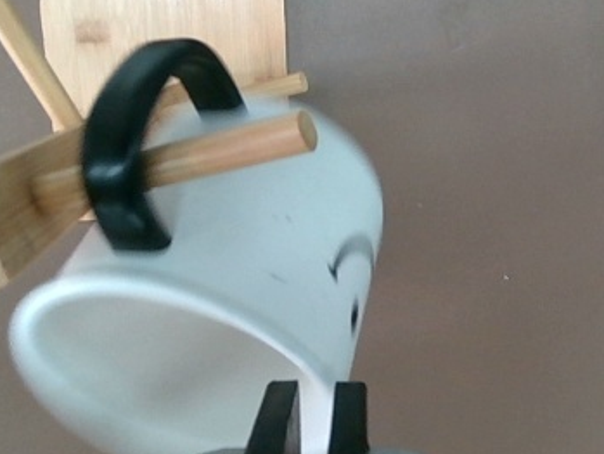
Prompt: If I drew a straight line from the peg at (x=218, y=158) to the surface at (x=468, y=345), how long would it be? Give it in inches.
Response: It comes to 16.3 in.

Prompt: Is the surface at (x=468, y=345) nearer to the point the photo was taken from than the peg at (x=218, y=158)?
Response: no

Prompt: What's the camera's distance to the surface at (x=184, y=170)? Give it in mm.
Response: 162 mm or so.

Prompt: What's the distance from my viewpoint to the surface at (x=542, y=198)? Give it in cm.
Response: Around 49.7 cm.

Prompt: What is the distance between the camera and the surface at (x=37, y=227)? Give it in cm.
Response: It's roughly 17.5 cm from the lens.

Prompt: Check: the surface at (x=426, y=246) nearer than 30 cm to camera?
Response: no

